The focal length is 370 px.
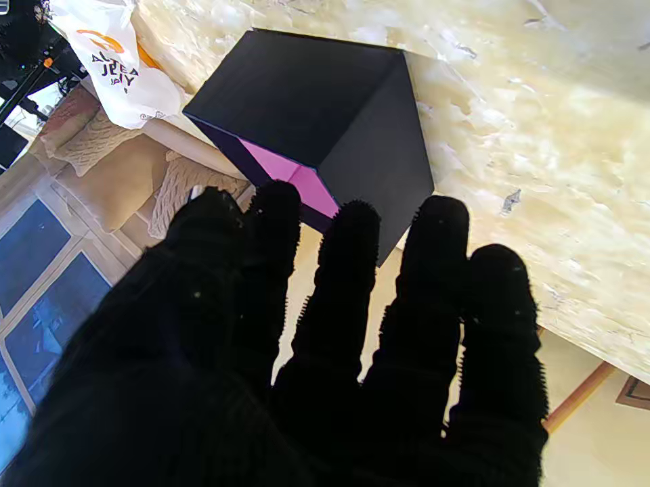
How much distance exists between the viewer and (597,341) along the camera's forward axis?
35.4cm

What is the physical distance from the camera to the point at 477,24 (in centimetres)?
15.5

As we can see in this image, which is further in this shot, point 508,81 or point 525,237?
point 525,237

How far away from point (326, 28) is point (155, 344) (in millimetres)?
205

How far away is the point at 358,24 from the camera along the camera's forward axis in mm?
193

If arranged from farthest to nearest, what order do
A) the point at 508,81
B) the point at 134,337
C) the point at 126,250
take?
the point at 126,250, the point at 508,81, the point at 134,337

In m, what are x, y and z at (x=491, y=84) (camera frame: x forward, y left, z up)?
(0.177, -0.074, 0.072)

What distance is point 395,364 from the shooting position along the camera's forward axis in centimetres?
11.1

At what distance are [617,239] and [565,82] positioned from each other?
10.9 cm

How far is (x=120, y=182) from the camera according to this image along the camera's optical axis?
756 millimetres

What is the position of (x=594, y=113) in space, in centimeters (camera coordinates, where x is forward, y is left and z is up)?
(15.9, -10.6, 5.1)

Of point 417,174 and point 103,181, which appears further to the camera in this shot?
point 103,181

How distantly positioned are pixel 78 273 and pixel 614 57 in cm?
81.6

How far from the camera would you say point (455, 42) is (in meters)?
0.168

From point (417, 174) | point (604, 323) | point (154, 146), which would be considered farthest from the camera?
point (154, 146)

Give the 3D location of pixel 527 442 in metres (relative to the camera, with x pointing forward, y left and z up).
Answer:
(0.097, -0.050, -0.049)

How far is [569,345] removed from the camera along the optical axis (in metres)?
0.425

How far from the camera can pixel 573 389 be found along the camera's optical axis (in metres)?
0.417

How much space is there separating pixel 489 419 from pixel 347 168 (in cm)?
13.0

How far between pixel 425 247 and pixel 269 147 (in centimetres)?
11.2

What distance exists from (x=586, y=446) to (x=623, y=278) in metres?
0.231

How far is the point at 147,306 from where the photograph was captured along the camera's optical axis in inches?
2.48

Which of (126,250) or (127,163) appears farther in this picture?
(127,163)
